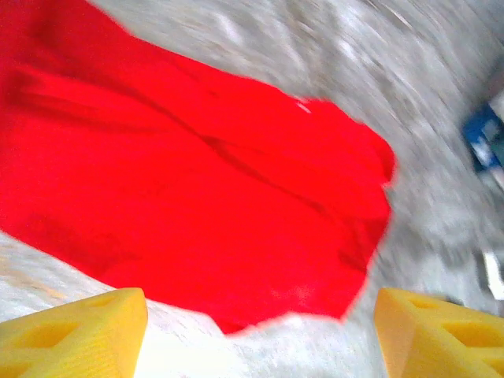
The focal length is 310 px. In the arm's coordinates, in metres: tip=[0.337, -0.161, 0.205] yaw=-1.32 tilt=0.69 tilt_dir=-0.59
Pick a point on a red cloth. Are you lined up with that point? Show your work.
Red cloth: pixel (170, 175)
Spot straight below the gripper: (142, 231)
Offset right in the picture ≈ 0.023 m
Offset up in the picture ≈ 0.047 m
Picture right, in the arm's axes = (cos(yaw), sin(yaw)) = (cos(-1.32), sin(-1.32)) = (0.248, -0.969)
Picture up, in the arm's axes = (-sin(yaw), cos(yaw)) = (0.969, 0.248)
Move = offset right × picture right + offset up × picture up = 0.023 × (0.248, -0.969) + 0.047 × (0.969, 0.248) = (0.051, -0.011) m
Target = tip + move = (0.337, -0.161) + (0.051, -0.011) = (0.388, -0.172) m
Distance to move = √(0.051² + (-0.011)²) = 0.052 m
Lined up (within 0.02 m)? 0.052 ≥ 0.02, so no
